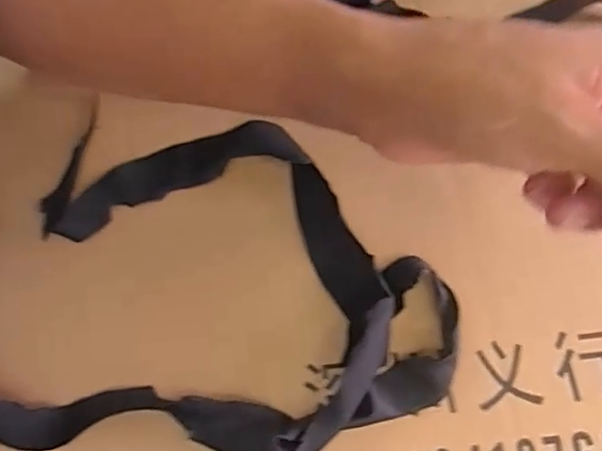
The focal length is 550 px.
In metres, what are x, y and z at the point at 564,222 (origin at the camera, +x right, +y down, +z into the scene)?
(0.092, -0.002, 0.200)

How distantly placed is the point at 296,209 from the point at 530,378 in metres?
0.130

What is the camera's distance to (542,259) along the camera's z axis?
0.267 meters

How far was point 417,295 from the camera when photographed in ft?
0.865

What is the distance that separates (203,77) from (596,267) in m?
0.200

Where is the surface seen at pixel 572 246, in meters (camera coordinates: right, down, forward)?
(0.127, 0.009, 0.268)

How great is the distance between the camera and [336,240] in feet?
0.884

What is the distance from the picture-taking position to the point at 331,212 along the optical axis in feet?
0.893

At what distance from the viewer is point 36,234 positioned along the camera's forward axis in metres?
0.278

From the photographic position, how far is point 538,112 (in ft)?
0.535

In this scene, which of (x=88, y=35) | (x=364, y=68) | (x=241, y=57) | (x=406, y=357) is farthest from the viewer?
(x=406, y=357)

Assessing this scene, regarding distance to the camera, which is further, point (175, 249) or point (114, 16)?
point (175, 249)

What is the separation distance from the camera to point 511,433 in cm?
25.1

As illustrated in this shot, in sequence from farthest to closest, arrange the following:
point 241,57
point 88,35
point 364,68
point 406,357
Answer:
point 406,357 → point 88,35 → point 241,57 → point 364,68

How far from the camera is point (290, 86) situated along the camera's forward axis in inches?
8.30

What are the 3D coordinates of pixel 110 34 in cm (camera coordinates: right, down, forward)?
(-8.0, -8.0, 22.3)

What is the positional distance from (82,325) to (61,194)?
68mm

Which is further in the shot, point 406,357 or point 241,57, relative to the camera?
point 406,357

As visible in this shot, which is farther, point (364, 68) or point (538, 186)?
point (538, 186)

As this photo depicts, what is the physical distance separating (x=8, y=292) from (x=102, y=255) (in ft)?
0.163

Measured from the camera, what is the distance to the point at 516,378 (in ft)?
0.842

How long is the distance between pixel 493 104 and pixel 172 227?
0.172m

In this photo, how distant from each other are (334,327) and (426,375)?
1.77 inches
